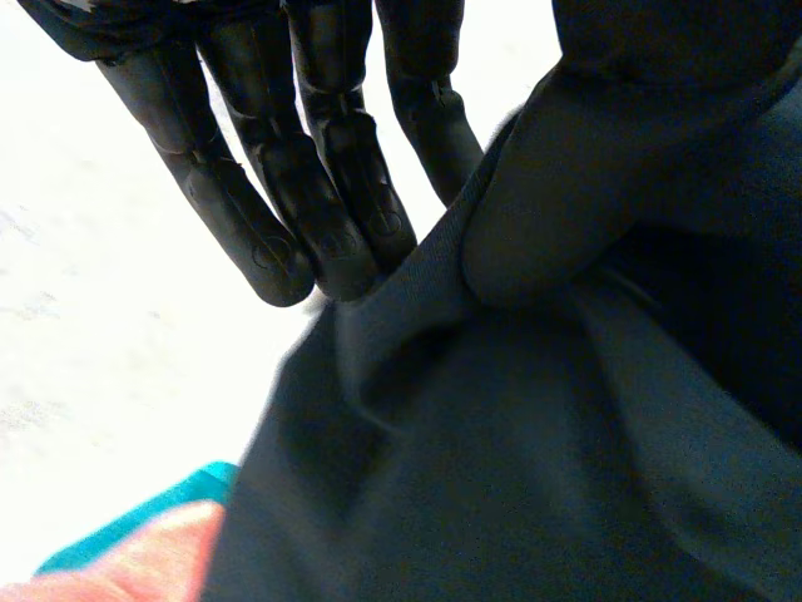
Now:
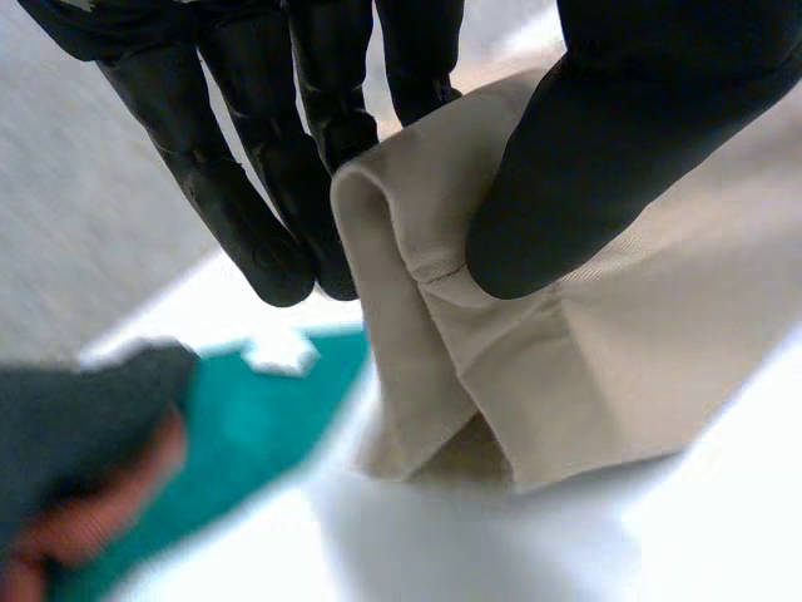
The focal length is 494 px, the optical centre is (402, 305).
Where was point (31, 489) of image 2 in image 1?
out of view
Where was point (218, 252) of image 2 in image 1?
[283, 345]
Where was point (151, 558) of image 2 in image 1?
out of view
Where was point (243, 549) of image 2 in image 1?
out of view
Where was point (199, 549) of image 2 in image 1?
out of view
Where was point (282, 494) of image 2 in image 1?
out of view
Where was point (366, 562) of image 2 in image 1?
out of view
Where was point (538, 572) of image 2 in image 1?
out of view
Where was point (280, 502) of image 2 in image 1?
out of view
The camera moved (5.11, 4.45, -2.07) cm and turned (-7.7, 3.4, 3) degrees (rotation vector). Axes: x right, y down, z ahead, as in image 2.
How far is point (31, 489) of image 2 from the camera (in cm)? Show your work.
In image 1: out of view, so can't triangulate
Estimated depth ≈ 19.2 cm
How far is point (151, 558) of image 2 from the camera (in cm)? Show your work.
In image 1: out of view, so can't triangulate
Estimated depth ≈ 24.1 cm
